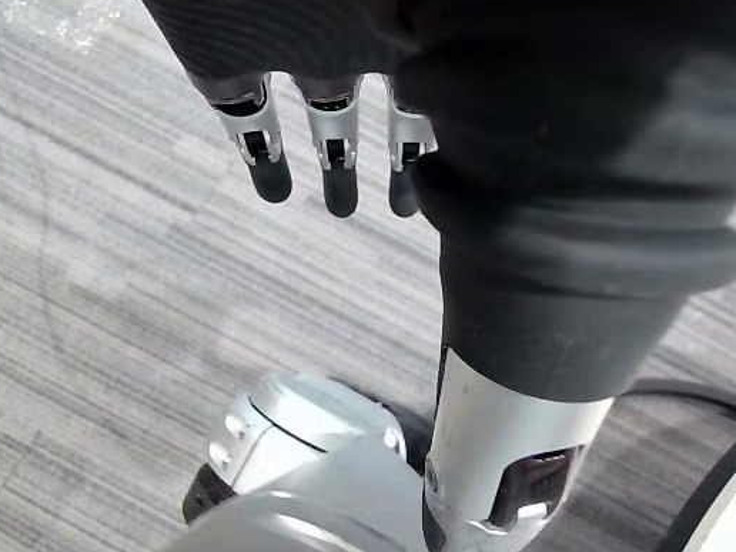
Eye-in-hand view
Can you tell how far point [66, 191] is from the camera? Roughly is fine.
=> Estimated at 64cm.
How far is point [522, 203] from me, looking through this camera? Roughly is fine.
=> About 5cm from the camera.
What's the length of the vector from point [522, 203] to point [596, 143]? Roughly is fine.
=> They're about 1cm apart.
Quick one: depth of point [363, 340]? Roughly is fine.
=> Somewhere near 61cm.
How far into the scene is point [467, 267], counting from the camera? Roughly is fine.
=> Approximately 6cm.
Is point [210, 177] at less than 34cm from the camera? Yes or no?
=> no
